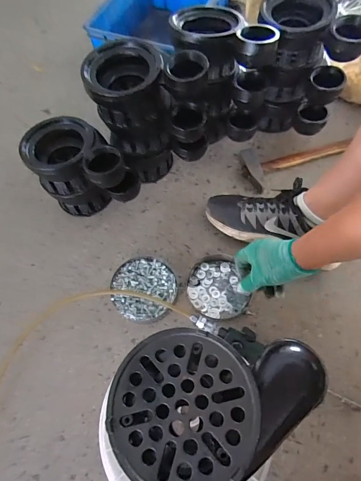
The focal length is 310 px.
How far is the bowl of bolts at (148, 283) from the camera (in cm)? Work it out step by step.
Opposite edges: (110, 288), (177, 288)
Physical span ≈ 13.8 cm
Apparent span = 177 - 110 = 67 px
Distance from the camera = focal length * physical span / apparent span = 310 * 13.8 / 67 = 63.9 cm
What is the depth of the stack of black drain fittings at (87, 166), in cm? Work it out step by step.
Opposite edges: (38, 123), (105, 207)
Physical span ≈ 23.5 cm
Apparent span = sqrt((105 - 38)^2 + (207 - 123)^2) = 107 px
Distance from the camera = focal length * physical span / apparent span = 310 * 23.5 / 107 = 68.1 cm
